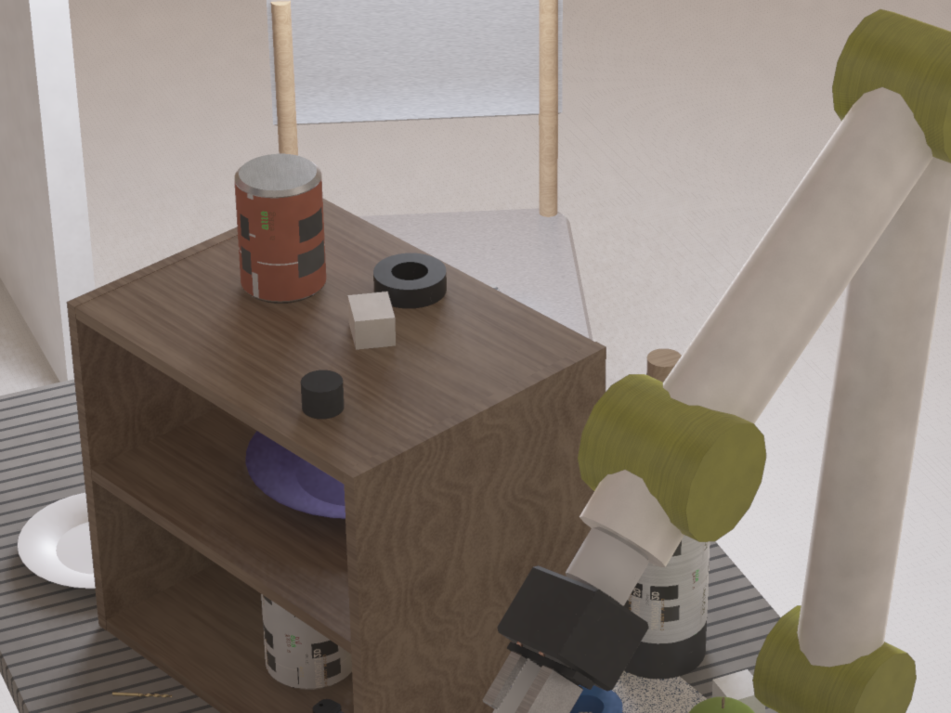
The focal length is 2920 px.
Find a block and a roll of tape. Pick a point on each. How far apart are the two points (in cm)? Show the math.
Block: at (371, 320), depth ≈ 242.2 cm
Roll of tape: at (410, 279), depth ≈ 252.9 cm
Offset across the image ≈ 4.7 cm
Depth offset = 252.9 - 242.2 = 10.7 cm
Total distance = √(offset across the image² + depth offset²) = √(4.7² + 10.7²) = 11.7 cm
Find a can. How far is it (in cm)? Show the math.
Location: (280, 227)
Edge pixels: (276, 154), (283, 303)
Span in pixels = √((283 - 276)² + (303 - 154)²) = 149 px
Actual span ≈ 12.7 cm
Distance from the camera = focal length · actual span / span in pixels = 2920 · 12.7 / 149 = 248.9 cm
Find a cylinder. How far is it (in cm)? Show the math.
Location: (322, 395)
Edge pixels: (321, 369), (323, 419)
Span in pixels = √((323 - 321)² + (419 - 369)²) = 50 px
Actual span ≈ 4.1 cm
Distance from the camera = focal length · actual span / span in pixels = 2920 · 4.1 / 50 = 239.4 cm
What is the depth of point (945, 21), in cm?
594.6
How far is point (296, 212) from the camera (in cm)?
245.2
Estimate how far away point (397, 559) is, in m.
2.347
